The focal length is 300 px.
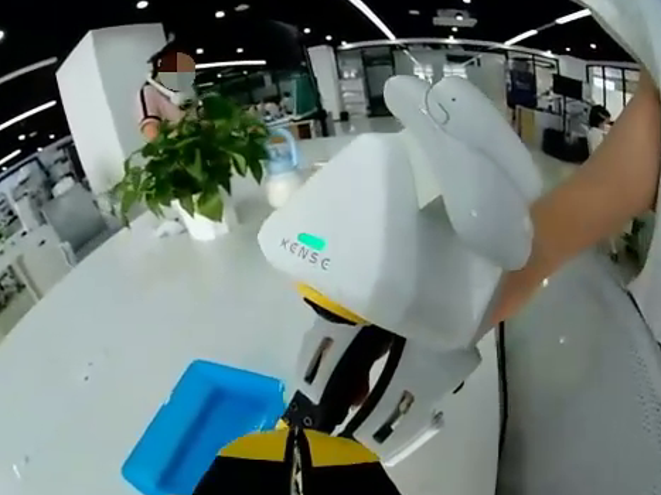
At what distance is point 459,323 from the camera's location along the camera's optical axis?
75 mm

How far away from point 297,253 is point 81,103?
339.8cm

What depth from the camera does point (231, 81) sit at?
15.037ft

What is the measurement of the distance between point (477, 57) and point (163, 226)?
6.088m

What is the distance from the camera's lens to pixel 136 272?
2.050 ft

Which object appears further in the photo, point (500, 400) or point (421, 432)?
point (500, 400)

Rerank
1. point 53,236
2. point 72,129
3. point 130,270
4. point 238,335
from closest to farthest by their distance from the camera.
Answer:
point 238,335
point 130,270
point 53,236
point 72,129

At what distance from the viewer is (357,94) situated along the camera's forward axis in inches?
202.52

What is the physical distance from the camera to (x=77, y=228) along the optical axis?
1612 mm

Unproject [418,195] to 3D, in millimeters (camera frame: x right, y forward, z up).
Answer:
(22, 72, 13)

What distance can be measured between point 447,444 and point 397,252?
0.273 metres

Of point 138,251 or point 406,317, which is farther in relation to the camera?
point 138,251

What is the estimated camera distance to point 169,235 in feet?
2.553

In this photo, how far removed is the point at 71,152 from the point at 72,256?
3.545 m

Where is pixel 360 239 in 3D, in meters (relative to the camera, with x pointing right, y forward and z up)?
(0.007, 0.071, 0.002)

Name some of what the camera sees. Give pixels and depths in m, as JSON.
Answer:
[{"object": "blue container", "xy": [194, 427], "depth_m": 0.272}]

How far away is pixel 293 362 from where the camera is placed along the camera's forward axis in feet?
1.166

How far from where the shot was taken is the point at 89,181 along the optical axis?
2446mm
